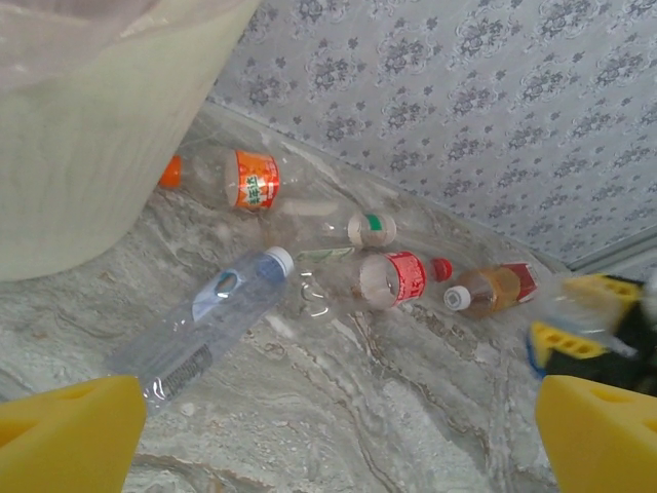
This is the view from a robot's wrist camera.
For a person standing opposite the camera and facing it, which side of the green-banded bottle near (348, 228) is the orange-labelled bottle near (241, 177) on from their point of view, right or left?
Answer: right
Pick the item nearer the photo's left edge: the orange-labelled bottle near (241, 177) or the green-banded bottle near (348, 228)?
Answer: the orange-labelled bottle
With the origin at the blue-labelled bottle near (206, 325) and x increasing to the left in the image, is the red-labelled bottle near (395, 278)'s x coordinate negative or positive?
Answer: negative
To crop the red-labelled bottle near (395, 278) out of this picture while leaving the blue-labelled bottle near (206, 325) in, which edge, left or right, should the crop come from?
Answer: right
